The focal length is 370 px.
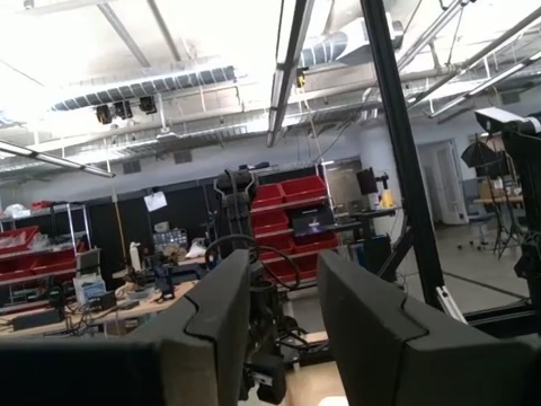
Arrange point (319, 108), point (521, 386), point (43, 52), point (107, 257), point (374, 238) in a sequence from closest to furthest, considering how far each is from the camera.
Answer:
point (521, 386)
point (43, 52)
point (374, 238)
point (107, 257)
point (319, 108)

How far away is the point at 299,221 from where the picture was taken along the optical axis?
4.46 m

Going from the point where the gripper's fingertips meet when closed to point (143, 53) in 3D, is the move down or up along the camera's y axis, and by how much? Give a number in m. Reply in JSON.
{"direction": "up", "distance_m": 1.506}

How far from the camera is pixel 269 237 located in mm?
4442

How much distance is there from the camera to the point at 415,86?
493.8cm

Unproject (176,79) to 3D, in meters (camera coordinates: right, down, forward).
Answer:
(-0.985, -1.286, 3.761)

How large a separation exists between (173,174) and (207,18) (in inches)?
89.36

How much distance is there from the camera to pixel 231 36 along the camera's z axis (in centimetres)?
361.4

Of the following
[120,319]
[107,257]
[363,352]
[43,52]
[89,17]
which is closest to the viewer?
[363,352]

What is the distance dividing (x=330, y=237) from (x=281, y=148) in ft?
5.07

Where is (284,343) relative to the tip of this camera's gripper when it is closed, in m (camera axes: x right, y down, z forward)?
(0.025, 0.286, 0.685)

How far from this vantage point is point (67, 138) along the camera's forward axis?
4.46m

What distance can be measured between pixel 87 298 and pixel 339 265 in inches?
96.90

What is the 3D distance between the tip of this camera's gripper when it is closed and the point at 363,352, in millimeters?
39

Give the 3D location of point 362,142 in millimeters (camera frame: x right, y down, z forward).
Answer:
(1268, -836, 5147)

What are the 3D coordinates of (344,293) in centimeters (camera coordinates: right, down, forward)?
(1.7, 2.1, 8.4)

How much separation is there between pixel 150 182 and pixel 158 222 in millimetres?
645

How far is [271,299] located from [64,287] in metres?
2.13

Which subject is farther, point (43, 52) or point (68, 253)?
point (68, 253)

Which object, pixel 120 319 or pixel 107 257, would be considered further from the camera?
pixel 107 257

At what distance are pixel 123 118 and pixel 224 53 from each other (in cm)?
155.9

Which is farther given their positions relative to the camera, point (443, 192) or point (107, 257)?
point (443, 192)

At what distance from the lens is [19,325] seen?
1974mm

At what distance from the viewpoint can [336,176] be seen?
481.4 centimetres

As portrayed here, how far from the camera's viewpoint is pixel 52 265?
13.828 feet

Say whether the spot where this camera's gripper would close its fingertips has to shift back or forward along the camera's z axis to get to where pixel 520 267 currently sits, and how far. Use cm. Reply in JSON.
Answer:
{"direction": "forward", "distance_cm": 71.1}

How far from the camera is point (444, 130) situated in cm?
549.8
